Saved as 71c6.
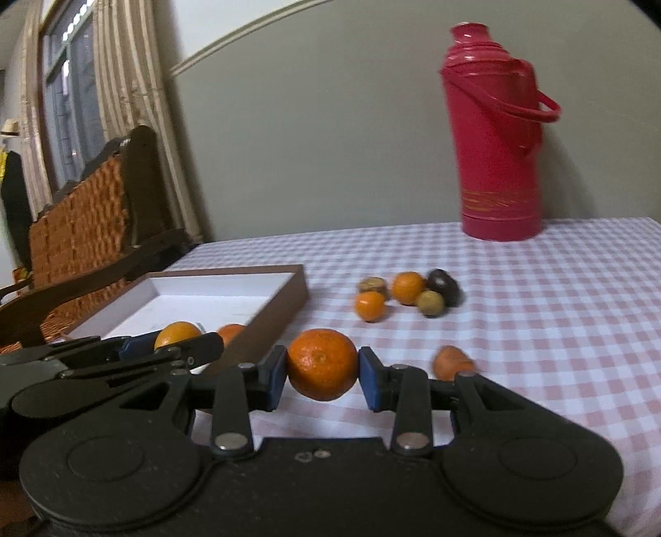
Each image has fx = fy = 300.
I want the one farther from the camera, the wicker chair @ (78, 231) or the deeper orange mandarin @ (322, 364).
wicker chair

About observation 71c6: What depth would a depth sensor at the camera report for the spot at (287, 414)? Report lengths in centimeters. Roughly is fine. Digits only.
21

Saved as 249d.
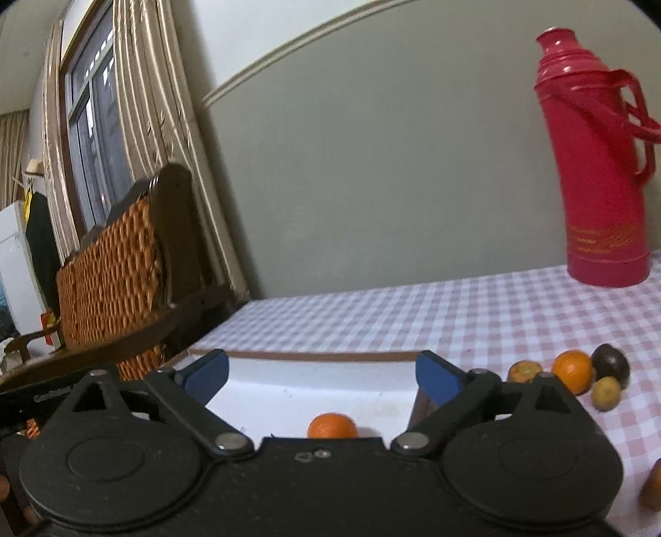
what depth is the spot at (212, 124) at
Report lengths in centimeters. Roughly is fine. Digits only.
68

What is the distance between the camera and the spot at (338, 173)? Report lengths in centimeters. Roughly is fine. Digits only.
57

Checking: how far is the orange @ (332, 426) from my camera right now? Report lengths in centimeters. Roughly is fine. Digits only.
20

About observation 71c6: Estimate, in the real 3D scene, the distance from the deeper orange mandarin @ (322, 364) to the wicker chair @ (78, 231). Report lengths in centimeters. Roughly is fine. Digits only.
118

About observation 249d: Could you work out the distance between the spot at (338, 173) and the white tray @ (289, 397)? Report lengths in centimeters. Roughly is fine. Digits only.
43

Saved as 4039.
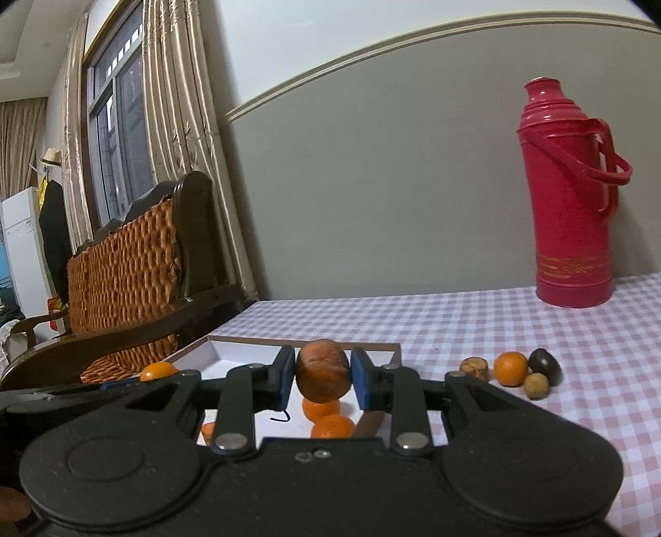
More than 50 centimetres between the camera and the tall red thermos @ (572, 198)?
No

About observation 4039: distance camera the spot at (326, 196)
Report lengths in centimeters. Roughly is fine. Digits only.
69

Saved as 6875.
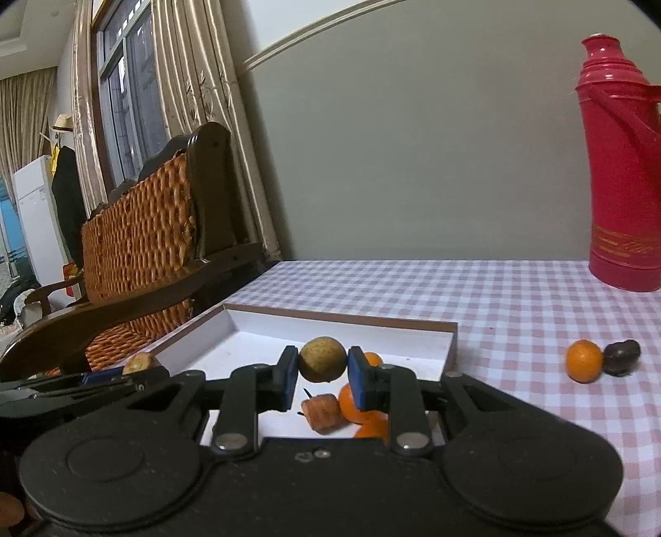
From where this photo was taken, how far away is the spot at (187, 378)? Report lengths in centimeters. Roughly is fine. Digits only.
9

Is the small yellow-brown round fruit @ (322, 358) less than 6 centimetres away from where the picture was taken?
No

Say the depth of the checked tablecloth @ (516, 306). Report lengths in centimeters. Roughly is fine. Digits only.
34

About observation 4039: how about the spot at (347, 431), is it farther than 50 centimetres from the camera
No

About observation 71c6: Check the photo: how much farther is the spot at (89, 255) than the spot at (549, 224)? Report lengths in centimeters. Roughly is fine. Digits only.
37

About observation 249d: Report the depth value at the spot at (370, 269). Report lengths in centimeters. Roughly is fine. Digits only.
61

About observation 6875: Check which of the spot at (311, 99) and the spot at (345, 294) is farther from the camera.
spot at (311, 99)

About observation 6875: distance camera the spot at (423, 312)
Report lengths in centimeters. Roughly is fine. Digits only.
38

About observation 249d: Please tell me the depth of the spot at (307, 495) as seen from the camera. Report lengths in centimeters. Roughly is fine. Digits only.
4

